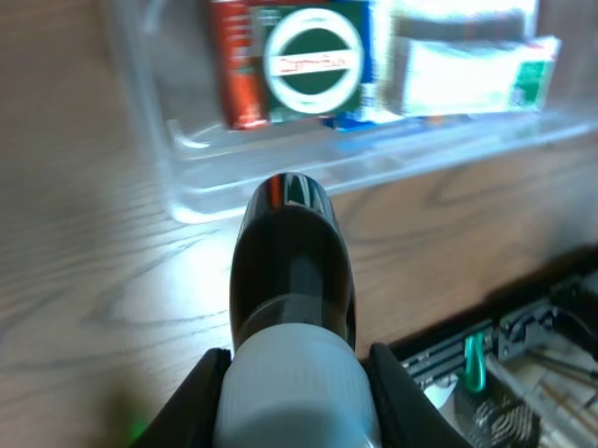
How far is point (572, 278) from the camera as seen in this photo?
49.4cm

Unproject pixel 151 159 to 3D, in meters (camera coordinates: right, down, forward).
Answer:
(-0.103, -0.045, 0.279)

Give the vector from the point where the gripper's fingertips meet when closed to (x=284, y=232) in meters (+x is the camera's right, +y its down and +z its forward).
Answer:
(0.000, -0.032, 0.022)

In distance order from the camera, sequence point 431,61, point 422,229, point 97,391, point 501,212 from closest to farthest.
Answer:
point 431,61, point 97,391, point 422,229, point 501,212

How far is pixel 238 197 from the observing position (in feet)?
1.030

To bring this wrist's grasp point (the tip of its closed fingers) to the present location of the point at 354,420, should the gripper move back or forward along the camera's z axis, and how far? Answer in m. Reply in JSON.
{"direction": "back", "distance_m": 0.028}

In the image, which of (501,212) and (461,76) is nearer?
(461,76)

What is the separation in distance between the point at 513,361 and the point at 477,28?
0.390 meters

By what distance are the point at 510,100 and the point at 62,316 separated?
0.373 m

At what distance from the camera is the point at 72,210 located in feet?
0.889

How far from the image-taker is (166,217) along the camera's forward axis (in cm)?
29.8

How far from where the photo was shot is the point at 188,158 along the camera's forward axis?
0.288 metres

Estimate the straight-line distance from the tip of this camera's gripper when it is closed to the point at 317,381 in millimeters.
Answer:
27

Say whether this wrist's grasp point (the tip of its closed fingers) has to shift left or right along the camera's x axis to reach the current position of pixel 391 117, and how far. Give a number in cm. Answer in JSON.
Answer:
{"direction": "right", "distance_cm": 6.9}

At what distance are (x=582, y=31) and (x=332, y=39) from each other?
0.980 ft

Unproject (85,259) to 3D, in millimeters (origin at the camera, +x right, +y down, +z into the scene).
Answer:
(-154, 26, 286)

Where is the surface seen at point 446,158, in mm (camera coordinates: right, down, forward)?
(136, -60, 378)

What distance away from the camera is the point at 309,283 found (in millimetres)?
102

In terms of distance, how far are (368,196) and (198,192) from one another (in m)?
0.148

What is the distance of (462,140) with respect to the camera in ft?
1.236

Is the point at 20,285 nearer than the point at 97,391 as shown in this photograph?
Yes

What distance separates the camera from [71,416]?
32.8 centimetres

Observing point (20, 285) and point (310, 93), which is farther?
point (20, 285)

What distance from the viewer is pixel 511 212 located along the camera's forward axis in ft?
1.438

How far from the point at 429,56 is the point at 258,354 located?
0.829 feet

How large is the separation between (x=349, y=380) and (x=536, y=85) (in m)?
0.320

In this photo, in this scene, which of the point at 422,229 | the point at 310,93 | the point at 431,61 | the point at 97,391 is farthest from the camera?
the point at 422,229
